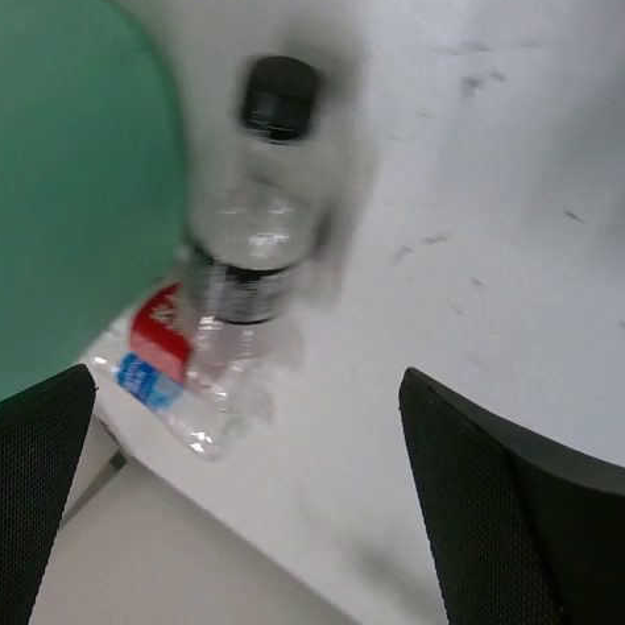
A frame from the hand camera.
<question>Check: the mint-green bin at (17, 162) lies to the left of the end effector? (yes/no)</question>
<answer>Yes.</answer>
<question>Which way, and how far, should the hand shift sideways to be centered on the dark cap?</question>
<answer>1.1 cm right.</answer>
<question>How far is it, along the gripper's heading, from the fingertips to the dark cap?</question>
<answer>9.2 cm.</answer>
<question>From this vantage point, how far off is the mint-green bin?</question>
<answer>20.0 cm.</answer>
